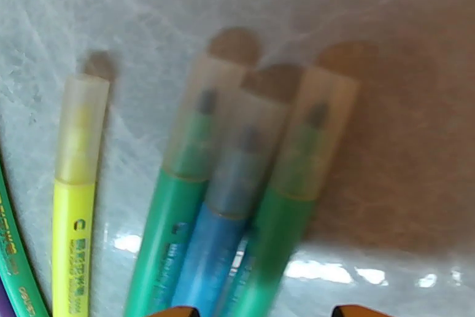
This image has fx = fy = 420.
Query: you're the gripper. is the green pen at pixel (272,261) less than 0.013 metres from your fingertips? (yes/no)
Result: no
